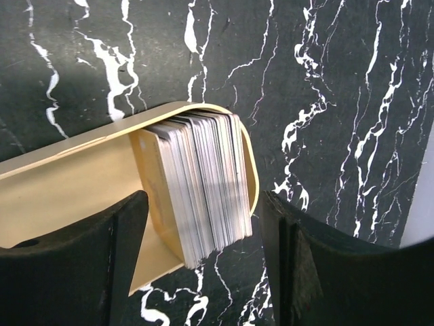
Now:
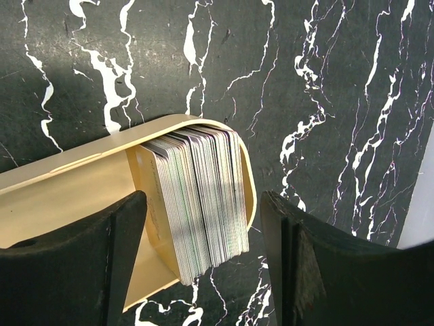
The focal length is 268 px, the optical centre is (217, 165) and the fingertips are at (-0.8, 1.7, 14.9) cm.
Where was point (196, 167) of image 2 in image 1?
[199, 149]
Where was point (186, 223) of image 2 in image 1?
[190, 209]
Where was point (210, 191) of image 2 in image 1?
[213, 175]
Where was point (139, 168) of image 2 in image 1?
[142, 152]
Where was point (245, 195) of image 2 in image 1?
[247, 179]
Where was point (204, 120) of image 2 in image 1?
[205, 104]
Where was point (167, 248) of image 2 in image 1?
[172, 235]
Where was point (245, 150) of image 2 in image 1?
[247, 135]
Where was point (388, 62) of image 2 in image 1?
[388, 50]
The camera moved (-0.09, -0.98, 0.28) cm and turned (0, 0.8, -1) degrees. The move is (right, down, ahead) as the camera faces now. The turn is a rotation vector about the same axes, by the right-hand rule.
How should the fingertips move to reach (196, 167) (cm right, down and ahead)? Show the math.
Same point in image 1: (199, 149)
Lens distortion: small
With the camera's turn undone = (199, 149) rotated by (0, -0.8, 1) degrees = (196, 149)
Parallax in y = 149 - 167 = -18 px
Pixels from centre = 149 - 165 = -16 px
Depth = (focal length × move down - pixels from centre × move ahead) / parallax = (268 × (-0.98) - (-16) × 0.28) / (-18) = (-262.64 - (-4.48)) / (-18) = -258.16 / (-18) = 14.3 cm
Right of the camera = (x - centre x) × depth / focal length = (196 - 217) × 14.3 / 268 = -1.1 cm
Down from the camera = (y - centre y) × depth / focal length = (167 - 165) × 14.3 / 268 = 0.1 cm
Offset = (right, down, depth) - fingertips = (-1.1, 0.1, 14.3) - (-0.8, 1.7, 14.9) = (-0.3, -1.6, -0.6) cm
Between the fingers? maybe
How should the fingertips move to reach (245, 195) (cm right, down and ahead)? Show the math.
Same point in image 1: (247, 179)
Lens distortion: small
With the camera's turn undone = (247, 179) rotated by (0, -0.8, 1) degrees = (243, 179)
Parallax in y = 179 - 195 = -16 px
Pixels from centre = 179 - 165 = 14 px
Depth = (focal length × move down - pixels from centre × move ahead) / parallax = (268 × (-0.98) - 14 × 0.28) / (-16) = (-262.64 - 3.92) / (-16) = -266.56 / (-16) = 16.7 cm
Right of the camera = (x - centre x) × depth / focal length = (245 - 217) × 16.7 / 268 = 1.7 cm
Down from the camera = (y - centre y) × depth / focal length = (195 - 165) × 16.7 / 268 = 1.9 cm
Offset = (right, down, depth) - fingertips = (1.7, 1.9, 16.7) - (-0.8, 1.7, 14.9) = (2.5, 0.2, 1.8) cm
Between the fingers? maybe
